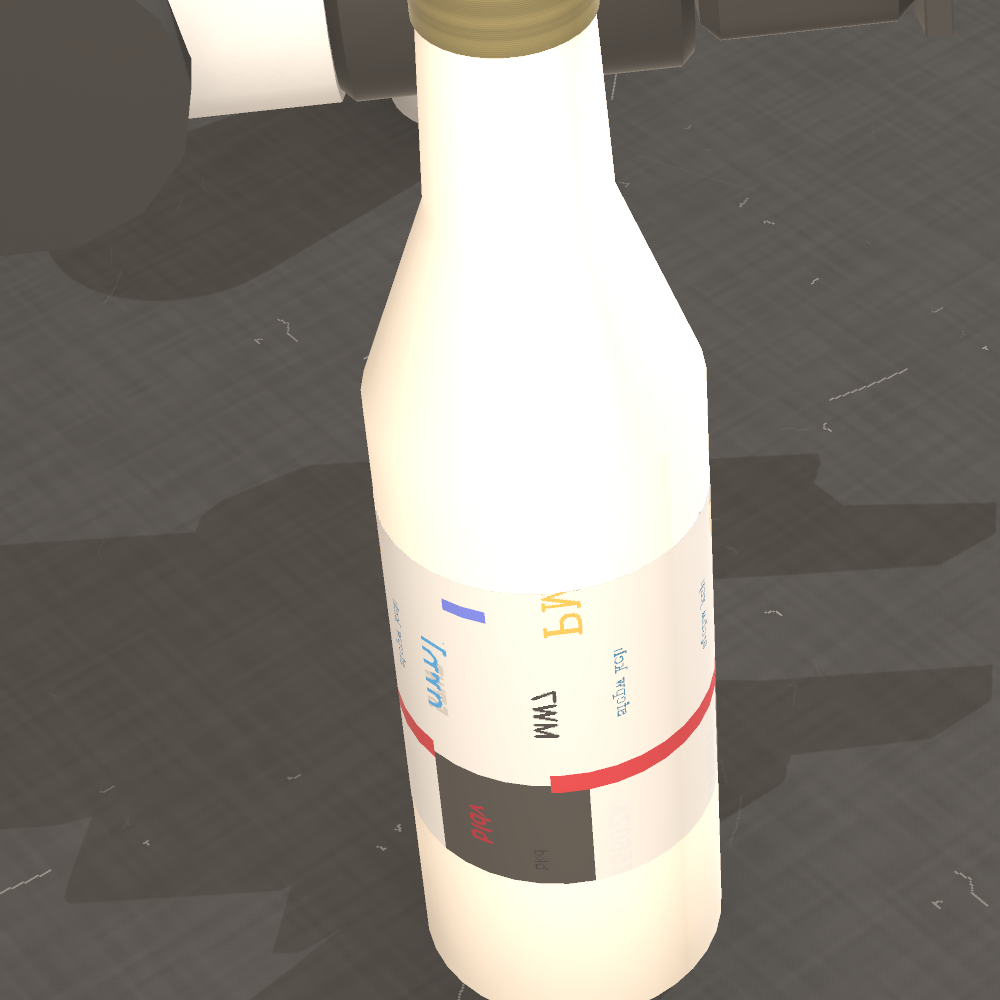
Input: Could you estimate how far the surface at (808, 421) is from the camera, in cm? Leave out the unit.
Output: 72.5
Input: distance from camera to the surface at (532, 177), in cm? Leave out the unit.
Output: 48.0
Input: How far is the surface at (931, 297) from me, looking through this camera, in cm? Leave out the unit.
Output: 75.7
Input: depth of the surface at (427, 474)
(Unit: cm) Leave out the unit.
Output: 50.9
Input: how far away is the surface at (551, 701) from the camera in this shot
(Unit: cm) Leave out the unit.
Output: 53.7
